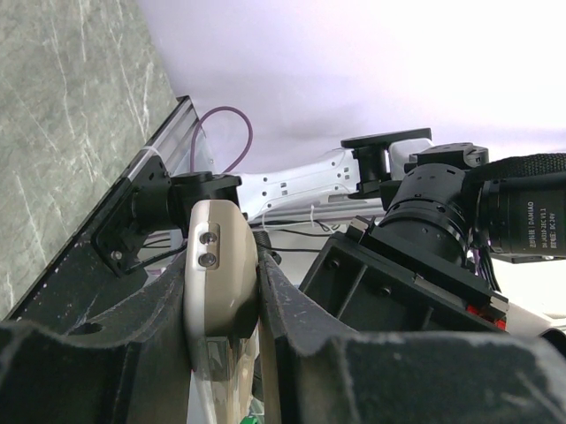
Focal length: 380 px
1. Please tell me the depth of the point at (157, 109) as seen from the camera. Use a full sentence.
The estimated depth of the point at (157, 109) from the camera is 0.607 m.
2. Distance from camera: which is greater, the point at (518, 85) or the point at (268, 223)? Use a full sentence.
When the point at (518, 85) and the point at (268, 223) are compared by camera distance, the farther is the point at (268, 223).
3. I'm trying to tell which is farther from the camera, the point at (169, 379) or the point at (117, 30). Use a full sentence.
Looking at the point at (169, 379) and the point at (117, 30), the one further back is the point at (117, 30).
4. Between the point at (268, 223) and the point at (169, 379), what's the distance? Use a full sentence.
In the real scene, the point at (268, 223) and the point at (169, 379) are separated by 0.774 m, point to point.
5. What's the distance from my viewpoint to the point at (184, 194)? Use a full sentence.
From the lens, the point at (184, 194) is about 0.453 m away.
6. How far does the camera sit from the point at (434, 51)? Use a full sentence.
The point at (434, 51) lies at roughly 0.641 m from the camera.
